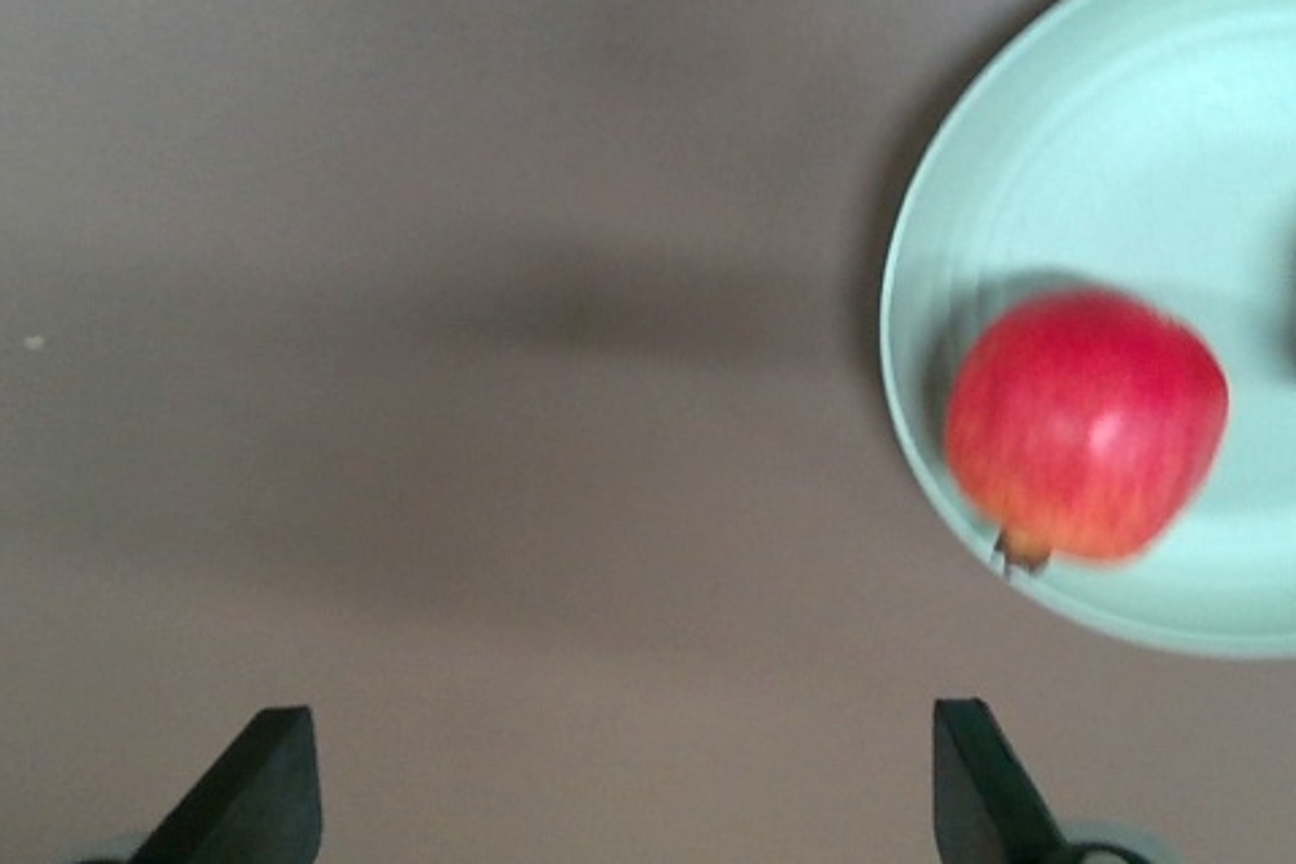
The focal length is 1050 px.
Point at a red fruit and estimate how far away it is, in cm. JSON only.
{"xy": [1086, 409], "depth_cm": 27.5}
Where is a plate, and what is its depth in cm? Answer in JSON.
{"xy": [1159, 144], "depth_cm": 30.7}
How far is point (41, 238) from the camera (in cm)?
38.8
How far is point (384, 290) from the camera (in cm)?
37.1
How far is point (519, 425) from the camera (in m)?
0.381
